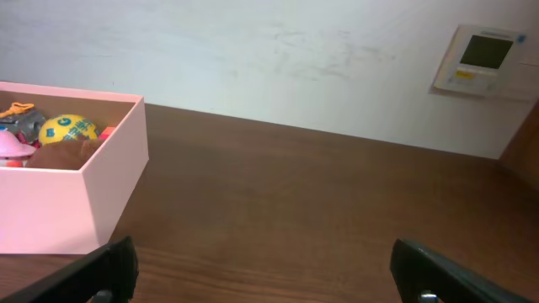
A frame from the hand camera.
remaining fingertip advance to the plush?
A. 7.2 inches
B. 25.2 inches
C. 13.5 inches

A

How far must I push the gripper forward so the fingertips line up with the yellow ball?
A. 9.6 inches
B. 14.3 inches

A

